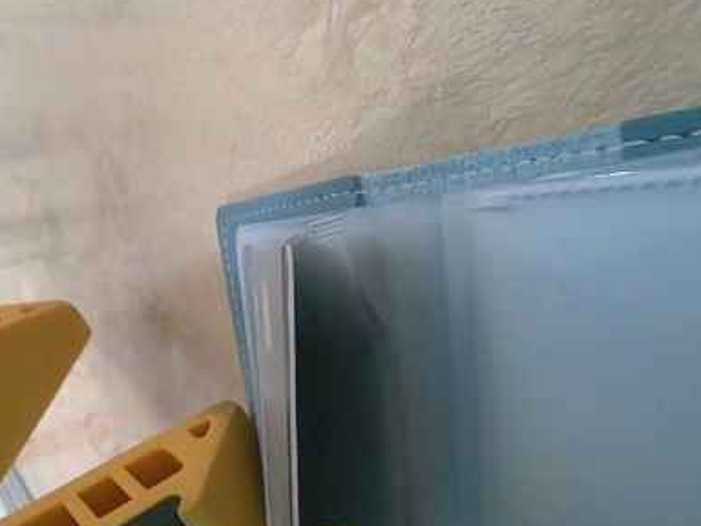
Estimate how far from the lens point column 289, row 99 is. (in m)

Approx. 0.133 meters.

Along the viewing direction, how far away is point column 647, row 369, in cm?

Approx. 7.9 centimeters.

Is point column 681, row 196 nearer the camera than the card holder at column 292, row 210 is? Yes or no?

Yes.

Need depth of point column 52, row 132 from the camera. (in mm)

Approx. 266 millimeters.

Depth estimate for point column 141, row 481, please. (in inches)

Approx. 5.6 inches.

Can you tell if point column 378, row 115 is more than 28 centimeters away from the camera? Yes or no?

No.

